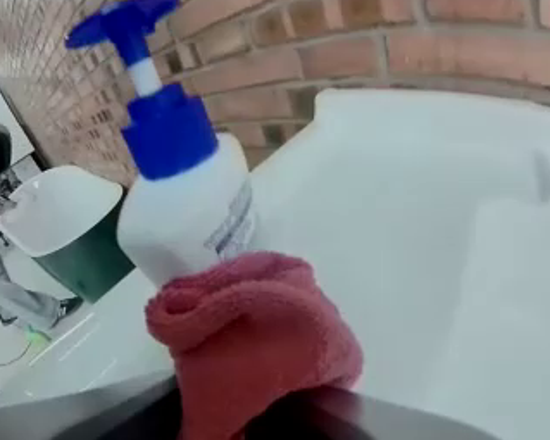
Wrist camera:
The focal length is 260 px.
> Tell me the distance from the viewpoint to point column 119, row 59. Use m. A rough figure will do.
~0.57m
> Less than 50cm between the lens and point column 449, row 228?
yes
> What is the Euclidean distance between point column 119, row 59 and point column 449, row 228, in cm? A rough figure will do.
~80cm
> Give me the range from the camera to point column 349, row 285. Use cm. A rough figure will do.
~18cm
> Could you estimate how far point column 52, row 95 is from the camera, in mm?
~1033mm
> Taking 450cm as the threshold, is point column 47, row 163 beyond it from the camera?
no
